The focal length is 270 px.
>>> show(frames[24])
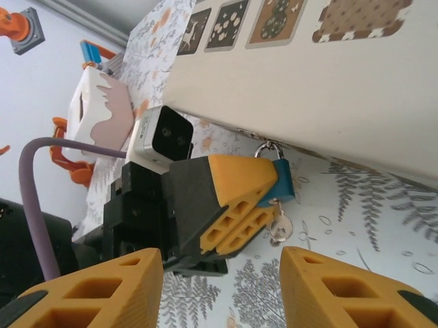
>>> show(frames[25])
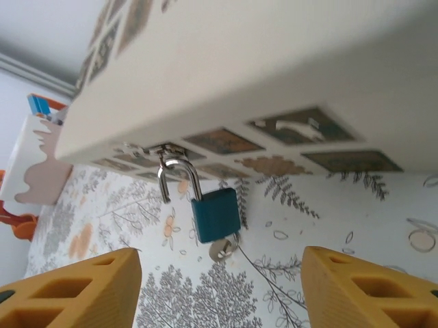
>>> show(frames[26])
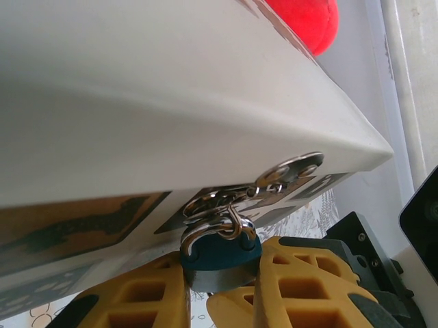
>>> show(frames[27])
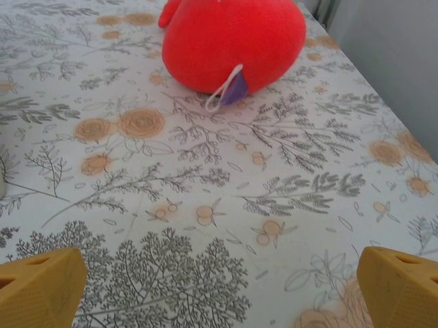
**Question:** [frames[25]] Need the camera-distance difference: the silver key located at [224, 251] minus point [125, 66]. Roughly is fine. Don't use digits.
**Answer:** Thirty-four millimetres.

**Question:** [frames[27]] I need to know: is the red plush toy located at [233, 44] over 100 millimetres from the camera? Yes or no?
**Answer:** Yes.

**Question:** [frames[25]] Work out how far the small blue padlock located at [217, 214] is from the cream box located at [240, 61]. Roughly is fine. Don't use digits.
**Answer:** Ninety-four millimetres.

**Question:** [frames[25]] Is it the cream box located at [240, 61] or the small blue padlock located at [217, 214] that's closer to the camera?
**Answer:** The cream box.

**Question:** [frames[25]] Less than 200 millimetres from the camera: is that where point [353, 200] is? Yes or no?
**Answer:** Yes.

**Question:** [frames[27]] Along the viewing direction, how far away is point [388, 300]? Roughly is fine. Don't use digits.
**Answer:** Seventy-nine millimetres.

